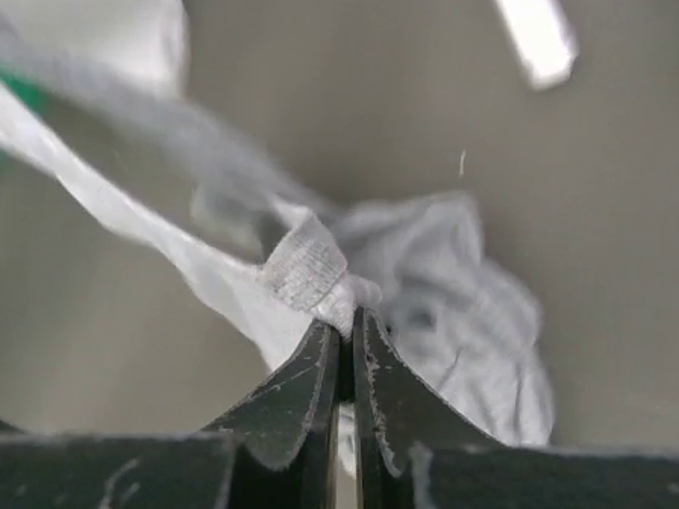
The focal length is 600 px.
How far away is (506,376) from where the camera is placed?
0.366m

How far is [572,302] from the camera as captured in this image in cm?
39.7

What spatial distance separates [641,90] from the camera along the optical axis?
407 mm

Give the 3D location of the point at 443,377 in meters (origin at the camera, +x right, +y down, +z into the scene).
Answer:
(0.065, 0.077, 0.370)

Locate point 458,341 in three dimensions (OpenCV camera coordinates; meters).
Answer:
(0.075, 0.055, 0.372)

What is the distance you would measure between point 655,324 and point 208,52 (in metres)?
0.402

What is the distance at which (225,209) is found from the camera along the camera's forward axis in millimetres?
469

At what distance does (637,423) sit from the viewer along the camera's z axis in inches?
14.77

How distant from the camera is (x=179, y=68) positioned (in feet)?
1.613

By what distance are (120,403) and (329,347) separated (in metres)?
0.404

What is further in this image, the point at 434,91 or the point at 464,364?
the point at 434,91

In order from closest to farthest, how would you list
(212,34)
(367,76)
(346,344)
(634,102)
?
(346,344), (634,102), (367,76), (212,34)

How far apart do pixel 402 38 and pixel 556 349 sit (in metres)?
0.260

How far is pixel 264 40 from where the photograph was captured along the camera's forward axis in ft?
1.599

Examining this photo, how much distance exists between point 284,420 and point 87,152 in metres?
0.490

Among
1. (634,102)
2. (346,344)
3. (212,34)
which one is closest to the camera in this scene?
(346,344)

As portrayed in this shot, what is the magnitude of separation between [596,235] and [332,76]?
0.761 feet

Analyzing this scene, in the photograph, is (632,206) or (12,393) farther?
(12,393)

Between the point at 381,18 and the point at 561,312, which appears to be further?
the point at 381,18

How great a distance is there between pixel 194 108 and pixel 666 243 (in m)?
0.370

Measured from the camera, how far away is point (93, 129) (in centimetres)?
51.4

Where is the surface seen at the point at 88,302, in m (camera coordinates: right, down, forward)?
(-0.203, 0.039, 0.489)

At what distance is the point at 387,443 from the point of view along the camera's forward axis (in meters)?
0.071
